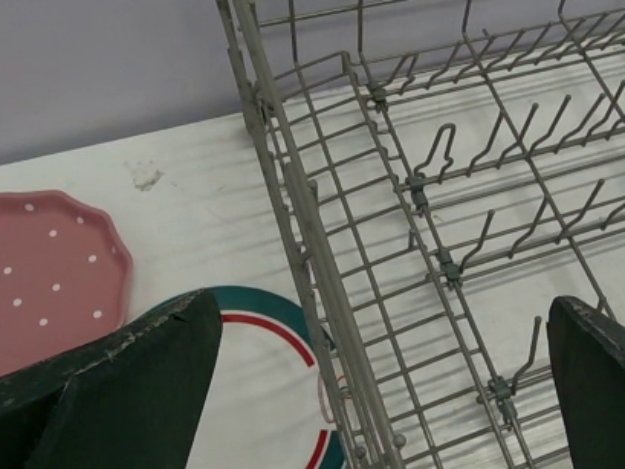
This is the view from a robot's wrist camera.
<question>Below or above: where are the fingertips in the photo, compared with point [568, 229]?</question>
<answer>below</answer>
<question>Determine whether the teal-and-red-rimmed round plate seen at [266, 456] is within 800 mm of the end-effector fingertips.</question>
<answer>yes</answer>
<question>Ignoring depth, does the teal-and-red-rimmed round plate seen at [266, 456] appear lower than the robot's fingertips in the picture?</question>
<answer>yes</answer>
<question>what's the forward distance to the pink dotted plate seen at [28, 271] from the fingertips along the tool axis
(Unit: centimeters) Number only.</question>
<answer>20.3</answer>
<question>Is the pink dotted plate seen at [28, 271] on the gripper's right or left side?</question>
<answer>left</answer>
